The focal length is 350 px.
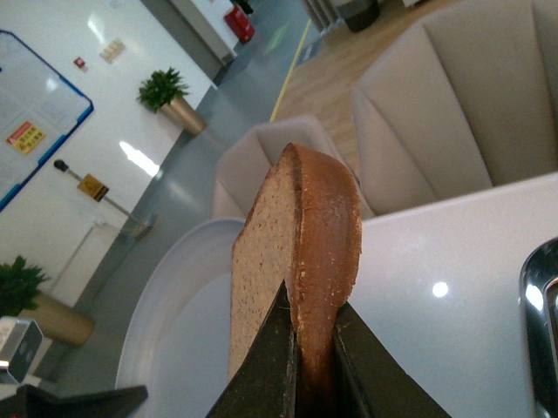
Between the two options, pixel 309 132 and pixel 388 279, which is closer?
pixel 388 279

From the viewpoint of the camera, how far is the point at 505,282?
452 millimetres

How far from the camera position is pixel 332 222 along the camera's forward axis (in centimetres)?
8.6

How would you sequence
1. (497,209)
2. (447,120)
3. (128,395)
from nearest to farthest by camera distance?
(128,395), (497,209), (447,120)

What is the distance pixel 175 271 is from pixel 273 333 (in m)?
0.25

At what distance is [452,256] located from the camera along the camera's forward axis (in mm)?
524

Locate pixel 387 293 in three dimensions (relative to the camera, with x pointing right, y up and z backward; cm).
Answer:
(17.3, -12.7, -55.2)

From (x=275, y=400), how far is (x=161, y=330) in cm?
27.4

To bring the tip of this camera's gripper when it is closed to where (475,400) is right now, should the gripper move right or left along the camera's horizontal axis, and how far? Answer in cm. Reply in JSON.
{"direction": "right", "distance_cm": 21.6}

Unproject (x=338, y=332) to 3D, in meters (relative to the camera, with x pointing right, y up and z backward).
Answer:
(0.013, -0.026, -0.077)

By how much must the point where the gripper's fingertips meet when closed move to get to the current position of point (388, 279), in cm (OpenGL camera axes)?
(17.1, -8.7, -46.6)

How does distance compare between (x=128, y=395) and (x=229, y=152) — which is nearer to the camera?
(x=128, y=395)

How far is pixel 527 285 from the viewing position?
25.0 cm

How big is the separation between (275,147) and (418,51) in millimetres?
349

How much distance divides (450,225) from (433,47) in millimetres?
345

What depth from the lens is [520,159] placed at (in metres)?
0.69

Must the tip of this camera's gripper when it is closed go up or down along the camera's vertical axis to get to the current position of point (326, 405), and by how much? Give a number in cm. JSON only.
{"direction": "down", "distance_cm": 1.9}

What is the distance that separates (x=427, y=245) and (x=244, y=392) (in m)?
0.56

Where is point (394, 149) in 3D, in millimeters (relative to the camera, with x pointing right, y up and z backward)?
(231, 128, -693)

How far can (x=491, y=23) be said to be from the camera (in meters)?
0.60

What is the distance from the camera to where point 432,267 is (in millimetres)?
531

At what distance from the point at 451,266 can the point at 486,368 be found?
6.00 inches

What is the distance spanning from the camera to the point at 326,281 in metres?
0.08

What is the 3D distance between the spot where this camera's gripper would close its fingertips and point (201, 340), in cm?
21.1

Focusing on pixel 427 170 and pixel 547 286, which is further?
pixel 427 170

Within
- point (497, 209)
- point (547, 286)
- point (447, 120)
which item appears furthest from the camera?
point (447, 120)

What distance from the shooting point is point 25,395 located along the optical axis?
231mm
